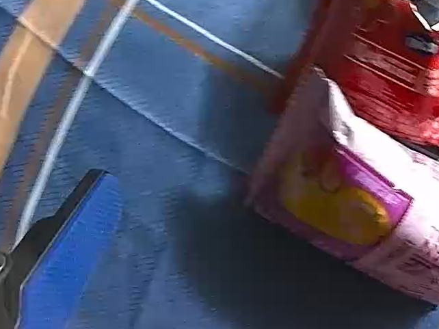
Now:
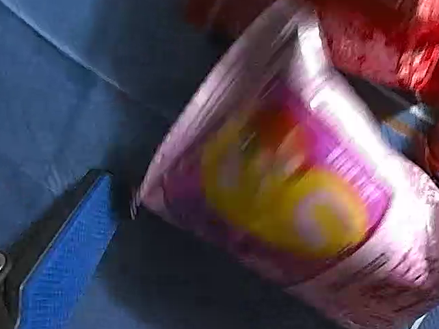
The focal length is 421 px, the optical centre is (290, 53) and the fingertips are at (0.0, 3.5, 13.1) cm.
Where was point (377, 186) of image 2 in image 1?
[397, 194]
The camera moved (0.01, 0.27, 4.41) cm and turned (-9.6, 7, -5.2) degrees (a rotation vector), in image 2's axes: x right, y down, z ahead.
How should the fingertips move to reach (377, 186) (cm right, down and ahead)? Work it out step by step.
In image 1: (397, 194)
Lens distortion: too large to triangulate
Depth ≈ 8.7 cm
Right of the camera ≈ 1.9 cm
Down from the camera ≈ 2.9 cm
Offset = (right, down, depth) - fingertips = (1.9, 2.9, 8.7) - (0.0, 3.5, 13.1) = (1.9, -0.6, -4.4) cm
Between the fingers? maybe
